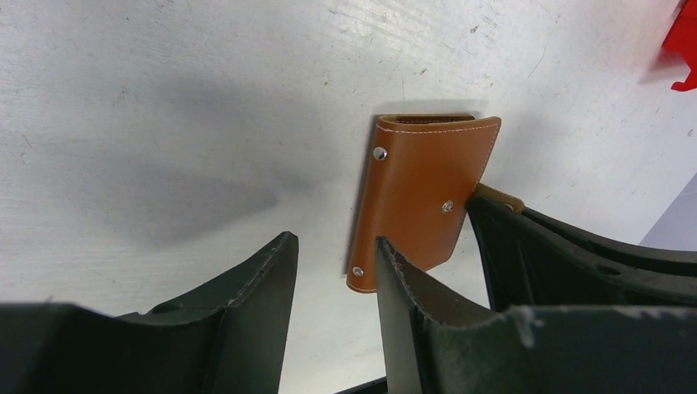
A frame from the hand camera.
how far to the brown cover at (x=439, y=145) from the fingertips
A: 3.0 in
B: 0.3 in
C: 1.4 in
D: 0.7 in
A
